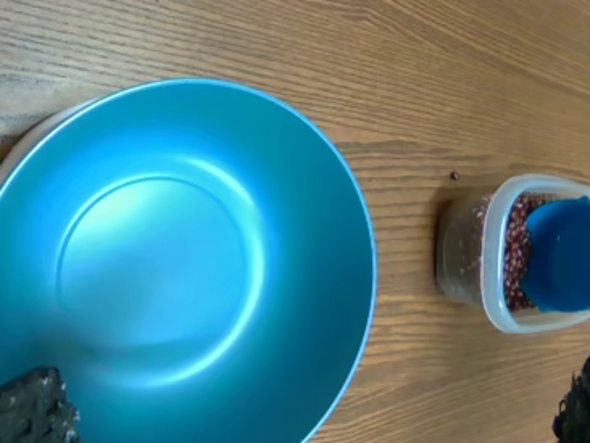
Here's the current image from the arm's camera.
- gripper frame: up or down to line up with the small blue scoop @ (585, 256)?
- down
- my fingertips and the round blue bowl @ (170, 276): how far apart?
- roughly 18.5 cm
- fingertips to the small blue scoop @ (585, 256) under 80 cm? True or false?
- true
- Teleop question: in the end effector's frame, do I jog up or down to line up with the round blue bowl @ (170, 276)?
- down
